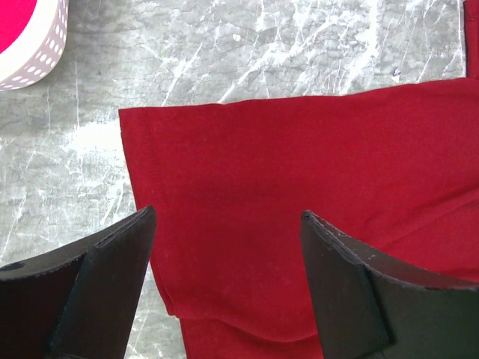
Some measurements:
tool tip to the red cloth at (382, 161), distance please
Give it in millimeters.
roughly 228 mm
